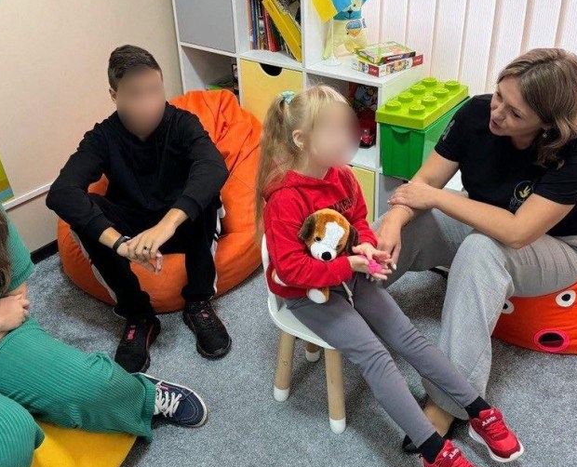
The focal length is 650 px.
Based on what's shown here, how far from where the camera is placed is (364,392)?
179cm

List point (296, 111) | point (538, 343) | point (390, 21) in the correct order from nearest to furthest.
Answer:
point (296, 111) → point (538, 343) → point (390, 21)

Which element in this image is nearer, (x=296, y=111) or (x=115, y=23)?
(x=296, y=111)

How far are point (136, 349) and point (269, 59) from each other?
1163 mm

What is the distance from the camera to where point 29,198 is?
2.31 metres

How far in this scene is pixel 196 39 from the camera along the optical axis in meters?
2.54

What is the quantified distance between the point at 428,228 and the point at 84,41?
1400 mm

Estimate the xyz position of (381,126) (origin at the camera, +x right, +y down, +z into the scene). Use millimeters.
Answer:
(310, -359, 2181)

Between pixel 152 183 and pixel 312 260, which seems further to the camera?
pixel 152 183

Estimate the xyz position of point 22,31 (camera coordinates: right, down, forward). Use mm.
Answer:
(-881, -671, 2097)

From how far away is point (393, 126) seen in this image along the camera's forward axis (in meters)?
2.14

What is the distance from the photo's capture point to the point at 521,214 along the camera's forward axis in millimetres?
1574

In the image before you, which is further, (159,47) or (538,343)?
(159,47)

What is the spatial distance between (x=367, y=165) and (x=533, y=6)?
2.43ft

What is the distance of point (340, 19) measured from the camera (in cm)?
227

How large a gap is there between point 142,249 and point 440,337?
2.56 ft

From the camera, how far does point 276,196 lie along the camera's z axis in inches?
56.7

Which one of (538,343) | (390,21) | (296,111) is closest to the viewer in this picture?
(296,111)

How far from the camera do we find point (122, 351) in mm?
1888

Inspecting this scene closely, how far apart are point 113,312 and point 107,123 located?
2.03 ft

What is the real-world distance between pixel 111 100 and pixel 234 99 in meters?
0.47

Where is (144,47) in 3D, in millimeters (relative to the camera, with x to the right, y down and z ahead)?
(-566, -731, 2511)

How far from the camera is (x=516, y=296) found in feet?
5.82
